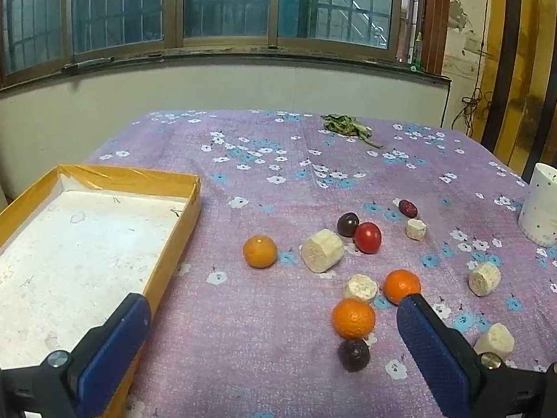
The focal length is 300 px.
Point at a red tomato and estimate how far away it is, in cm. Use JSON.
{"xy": [368, 237], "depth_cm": 29.7}
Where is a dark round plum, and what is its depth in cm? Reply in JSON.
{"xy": [354, 353], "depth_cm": 19.0}
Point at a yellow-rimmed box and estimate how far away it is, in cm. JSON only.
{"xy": [87, 237], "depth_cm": 29.4}
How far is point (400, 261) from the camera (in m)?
0.294
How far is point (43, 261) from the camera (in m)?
0.250
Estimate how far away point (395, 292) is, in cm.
23.8
